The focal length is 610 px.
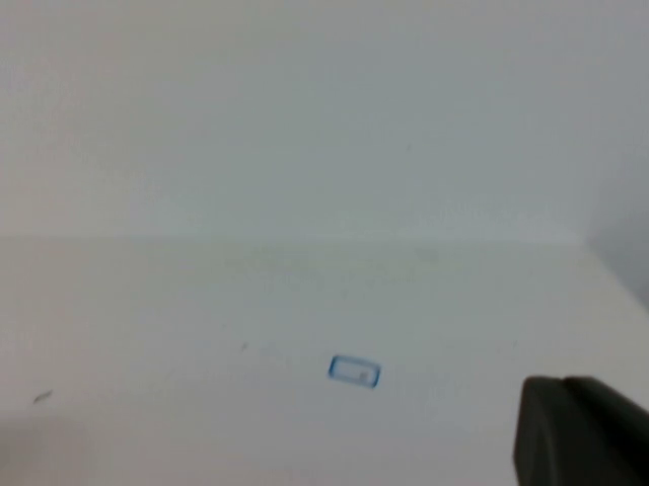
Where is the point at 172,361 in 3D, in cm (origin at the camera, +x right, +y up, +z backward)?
(-10.7, -8.4, -46.0)

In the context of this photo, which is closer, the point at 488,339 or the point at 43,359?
the point at 43,359

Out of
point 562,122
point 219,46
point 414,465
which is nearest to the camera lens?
point 414,465

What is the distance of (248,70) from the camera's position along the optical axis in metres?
0.498

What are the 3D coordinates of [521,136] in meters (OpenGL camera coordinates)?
(0.186, 0.104, -0.560)

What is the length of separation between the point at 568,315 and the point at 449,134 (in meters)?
0.195

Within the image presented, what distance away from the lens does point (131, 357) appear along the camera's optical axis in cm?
46.0

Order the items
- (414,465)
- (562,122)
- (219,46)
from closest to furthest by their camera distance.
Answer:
1. (414,465)
2. (219,46)
3. (562,122)

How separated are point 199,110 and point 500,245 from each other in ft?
1.080

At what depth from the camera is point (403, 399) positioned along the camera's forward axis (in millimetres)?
453

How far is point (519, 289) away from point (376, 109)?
21.5cm

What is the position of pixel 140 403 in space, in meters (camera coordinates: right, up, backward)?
(-0.122, -0.107, -0.427)

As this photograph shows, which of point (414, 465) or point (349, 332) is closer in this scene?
point (414, 465)

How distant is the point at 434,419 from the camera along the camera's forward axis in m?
0.441

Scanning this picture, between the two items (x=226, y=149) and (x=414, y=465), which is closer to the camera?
(x=414, y=465)

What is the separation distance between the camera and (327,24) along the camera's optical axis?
47.9cm

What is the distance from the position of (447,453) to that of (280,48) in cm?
32.9

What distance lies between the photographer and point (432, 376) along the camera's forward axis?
47.5 centimetres

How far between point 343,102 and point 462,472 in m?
0.306

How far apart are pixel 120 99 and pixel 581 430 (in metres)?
0.485

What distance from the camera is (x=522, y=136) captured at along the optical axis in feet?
1.837

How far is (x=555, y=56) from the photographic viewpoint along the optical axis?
0.514m

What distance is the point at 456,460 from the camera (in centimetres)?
41.6
